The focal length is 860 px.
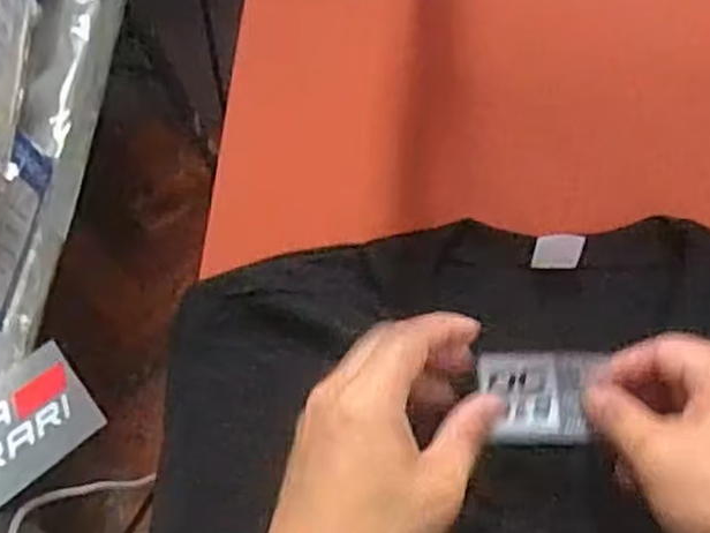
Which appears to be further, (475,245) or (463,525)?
(475,245)

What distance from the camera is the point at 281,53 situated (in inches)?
22.34

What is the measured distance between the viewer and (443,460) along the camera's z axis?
379mm

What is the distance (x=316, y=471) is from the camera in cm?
36.9

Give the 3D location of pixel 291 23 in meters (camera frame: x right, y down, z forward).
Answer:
(-0.042, -0.162, 0.578)

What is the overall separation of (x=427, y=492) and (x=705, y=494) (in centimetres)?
11.5

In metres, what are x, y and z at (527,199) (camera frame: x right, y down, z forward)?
(0.103, -0.040, 0.515)

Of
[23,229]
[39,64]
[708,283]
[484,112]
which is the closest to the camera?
[708,283]

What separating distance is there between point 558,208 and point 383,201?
0.106m

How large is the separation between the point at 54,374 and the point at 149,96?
0.392m

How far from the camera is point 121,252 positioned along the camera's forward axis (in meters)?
0.994

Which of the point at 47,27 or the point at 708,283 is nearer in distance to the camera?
the point at 708,283

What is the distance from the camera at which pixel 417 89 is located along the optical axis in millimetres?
554

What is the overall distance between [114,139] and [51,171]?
251 mm

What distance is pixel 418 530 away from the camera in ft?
1.203

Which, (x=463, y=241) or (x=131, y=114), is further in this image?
(x=131, y=114)

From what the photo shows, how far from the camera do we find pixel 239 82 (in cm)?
55.9

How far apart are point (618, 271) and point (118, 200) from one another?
0.648m

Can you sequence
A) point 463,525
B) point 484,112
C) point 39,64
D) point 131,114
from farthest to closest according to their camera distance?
point 131,114
point 39,64
point 484,112
point 463,525

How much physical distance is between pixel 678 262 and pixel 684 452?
0.160m

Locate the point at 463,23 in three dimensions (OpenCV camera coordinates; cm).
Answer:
(7.2, -16.0, 56.8)

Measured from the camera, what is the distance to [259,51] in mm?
567

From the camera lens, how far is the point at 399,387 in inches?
14.99
